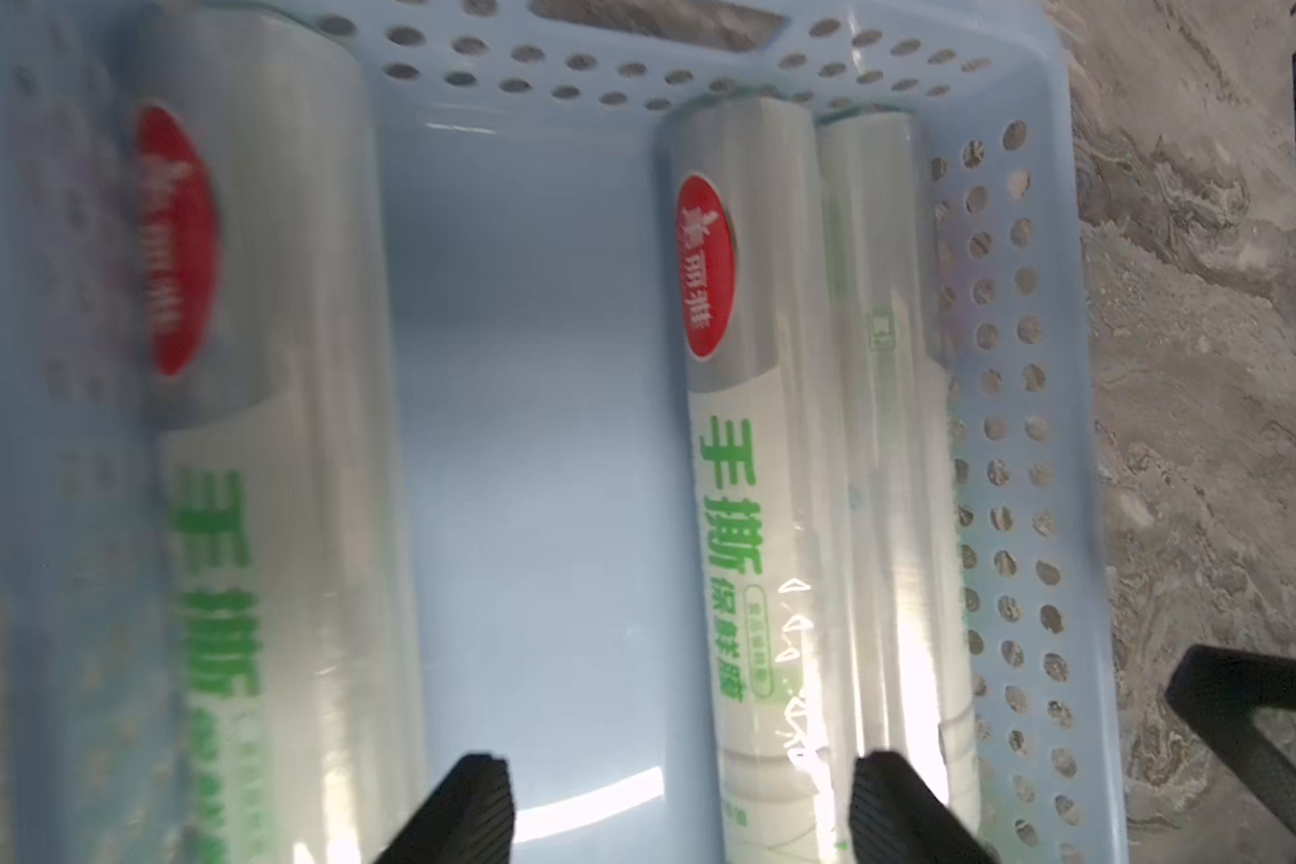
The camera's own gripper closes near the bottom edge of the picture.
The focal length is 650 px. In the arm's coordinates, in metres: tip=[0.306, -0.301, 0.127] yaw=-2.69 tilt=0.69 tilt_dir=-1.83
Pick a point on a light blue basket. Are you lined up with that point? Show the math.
Light blue basket: pixel (537, 336)
Going straight down, the gripper lands at: (508, 629)
Gap right in the image ≈ 0.007 m
Gap up in the image ≈ 0.081 m
Image right, in the arm's axes = (cos(yaw), sin(yaw)) = (cos(-2.69), sin(-2.69)) = (-0.900, -0.436)
Image up, in the arm's axes = (-sin(yaw), cos(yaw)) = (0.436, -0.900)
Move = gap right × image right + gap up × image up = 0.007 × (-0.900, -0.436) + 0.081 × (0.436, -0.900) = (0.029, -0.076) m
Goal = tip + move = (0.306, -0.301) + (0.029, -0.076) = (0.335, -0.377) m
Distance to move = √(0.029² + (-0.076)²) = 0.081 m
Lined up (within 0.02 m)? 0.081 ≥ 0.02, so no
